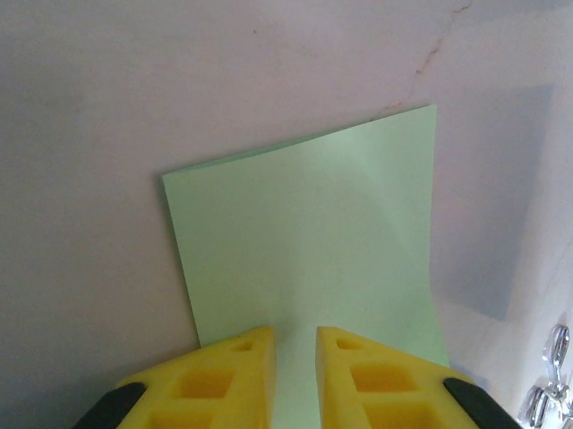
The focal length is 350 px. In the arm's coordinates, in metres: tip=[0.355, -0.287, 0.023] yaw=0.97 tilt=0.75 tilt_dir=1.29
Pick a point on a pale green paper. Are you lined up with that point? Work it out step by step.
Pale green paper: pixel (303, 236)
Where the gripper would land if lowered vertically: (284, 339)
Offset right in the picture ≈ 0.007 m
Offset up in the picture ≈ 0.028 m
Picture right, in the arm's axes = (cos(yaw), sin(yaw)) = (cos(0.97), sin(0.97)) = (0.565, 0.825)
Picture up, in the arm's axes = (-sin(yaw), cos(yaw)) = (-0.825, 0.565)
Move = offset right · picture right + offset up · picture up = 0.007 · (0.565, 0.825) + 0.028 · (-0.825, 0.565) = (-0.019, 0.022) m
Target = tip + move = (0.355, -0.287) + (-0.019, 0.022) = (0.336, -0.265) m
Distance to move = √((-0.019)² + 0.022²) = 0.029 m
Lined up (within 0.02 m)? 0.029 ≥ 0.02, so no
